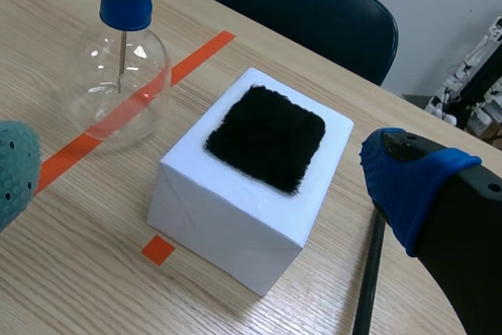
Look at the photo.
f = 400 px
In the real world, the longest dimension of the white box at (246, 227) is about 0.161 m.
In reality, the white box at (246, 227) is 0.110 m wide.
